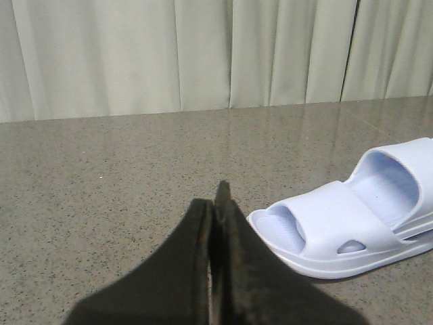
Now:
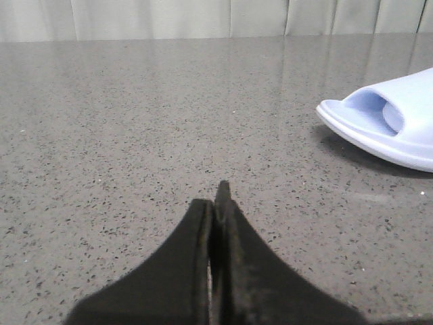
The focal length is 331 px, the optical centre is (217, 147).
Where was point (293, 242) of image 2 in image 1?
out of view
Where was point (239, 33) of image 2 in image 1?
[188, 105]
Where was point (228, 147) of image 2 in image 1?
hidden
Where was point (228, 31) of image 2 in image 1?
[179, 104]
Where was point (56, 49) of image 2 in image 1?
[14, 130]
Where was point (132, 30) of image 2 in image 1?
[89, 105]
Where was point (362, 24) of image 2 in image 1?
[294, 95]
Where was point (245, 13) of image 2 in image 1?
[193, 89]
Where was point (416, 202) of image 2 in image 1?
hidden
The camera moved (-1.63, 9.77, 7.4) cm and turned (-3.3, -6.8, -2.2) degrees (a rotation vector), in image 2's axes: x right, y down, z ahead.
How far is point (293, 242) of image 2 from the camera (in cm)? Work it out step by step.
Match in image 1: out of view, so can't triangulate
Estimated depth ≈ 19.5 cm
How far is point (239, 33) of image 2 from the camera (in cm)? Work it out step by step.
Match in image 1: (188, 105)
Lens distortion: small
Without the rotation = (188, 105) rotated by (3.3, 6.8, 2.2) degrees = (229, 85)
Parallax in y = 85 - 33 = 52 px
Pixels from centre = 85 - 147 = -62 px
Depth = (focal length · move down - pixels from centre · move ahead) / parallax = (331 · 9.77 - (-62) · 7.4) / 52 = (3233.87 - (-458.8)) / 52 = 3692.67 / 52 = 71.0 cm
